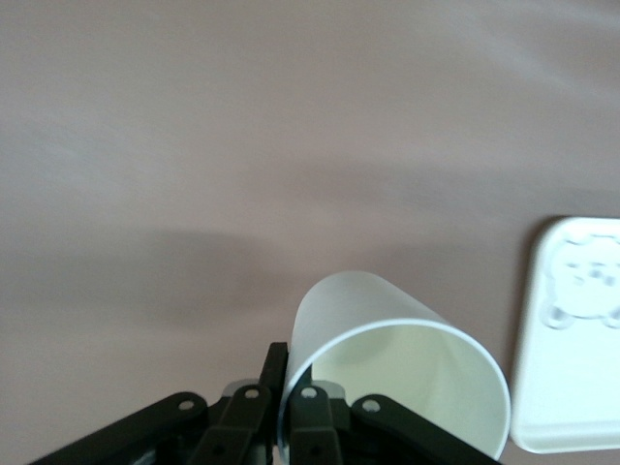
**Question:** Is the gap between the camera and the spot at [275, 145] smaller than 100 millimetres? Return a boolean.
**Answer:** False

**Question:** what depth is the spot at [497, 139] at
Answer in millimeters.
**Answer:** 302

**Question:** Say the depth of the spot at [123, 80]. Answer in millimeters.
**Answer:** 256

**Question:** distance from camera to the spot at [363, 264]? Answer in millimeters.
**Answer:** 303

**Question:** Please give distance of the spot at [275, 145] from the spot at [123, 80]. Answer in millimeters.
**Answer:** 112

